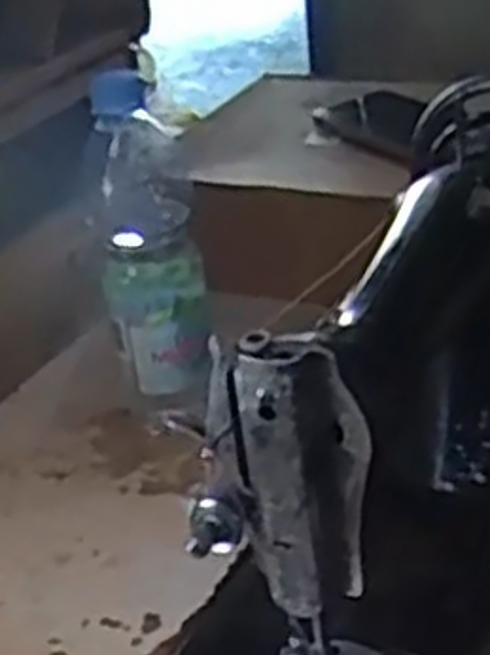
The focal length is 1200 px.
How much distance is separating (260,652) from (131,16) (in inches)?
30.43

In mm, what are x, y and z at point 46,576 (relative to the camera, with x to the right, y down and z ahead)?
(-114, 144, 704)

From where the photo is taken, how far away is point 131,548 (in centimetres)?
71.3

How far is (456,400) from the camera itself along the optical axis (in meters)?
0.697

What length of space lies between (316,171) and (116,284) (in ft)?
0.812

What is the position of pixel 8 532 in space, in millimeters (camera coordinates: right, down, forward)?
(-143, 125, 745)

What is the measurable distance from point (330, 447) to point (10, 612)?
0.253 metres

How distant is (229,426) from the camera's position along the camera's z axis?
525 millimetres

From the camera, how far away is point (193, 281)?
0.759 metres

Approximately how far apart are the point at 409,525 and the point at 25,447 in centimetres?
27.5

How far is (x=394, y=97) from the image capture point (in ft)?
3.416

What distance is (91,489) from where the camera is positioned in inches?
30.53

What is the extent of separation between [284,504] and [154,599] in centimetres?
16.8

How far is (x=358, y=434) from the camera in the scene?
0.510 meters

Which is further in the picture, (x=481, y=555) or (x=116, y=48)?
(x=116, y=48)

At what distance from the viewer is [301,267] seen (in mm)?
951

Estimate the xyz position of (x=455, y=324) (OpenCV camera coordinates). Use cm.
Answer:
(11.8, -0.2, 66.6)

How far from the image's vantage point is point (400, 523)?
690 mm

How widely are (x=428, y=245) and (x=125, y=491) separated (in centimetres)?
26.3

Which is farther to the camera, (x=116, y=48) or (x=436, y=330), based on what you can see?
(x=116, y=48)
